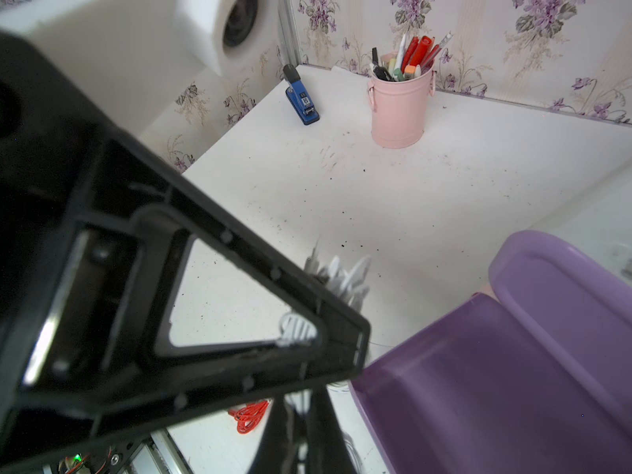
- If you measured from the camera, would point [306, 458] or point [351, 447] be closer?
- point [306, 458]
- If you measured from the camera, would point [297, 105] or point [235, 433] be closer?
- point [235, 433]
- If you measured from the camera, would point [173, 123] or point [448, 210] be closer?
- point [448, 210]
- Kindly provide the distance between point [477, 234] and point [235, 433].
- ~387 millimeters
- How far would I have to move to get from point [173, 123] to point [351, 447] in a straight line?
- ~637 millimeters
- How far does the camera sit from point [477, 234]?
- ~382 millimeters
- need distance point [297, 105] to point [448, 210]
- ~373 millimeters
